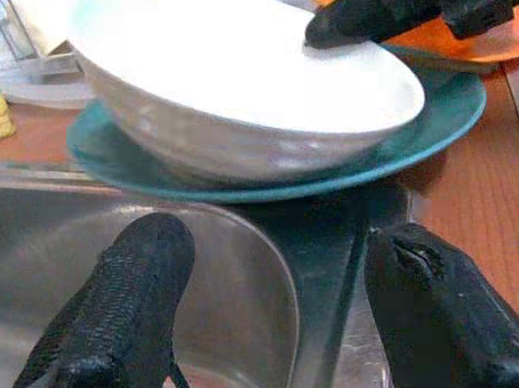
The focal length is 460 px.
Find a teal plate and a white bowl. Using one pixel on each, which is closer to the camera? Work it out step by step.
Teal plate: pixel (112, 160), depth ~ 23.5 cm
White bowl: pixel (204, 73), depth ~ 28.3 cm
Depths: 23.5 < 28.3
Answer: teal plate
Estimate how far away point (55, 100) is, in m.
0.433
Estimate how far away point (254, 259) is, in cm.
22.8
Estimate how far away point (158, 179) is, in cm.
21.0
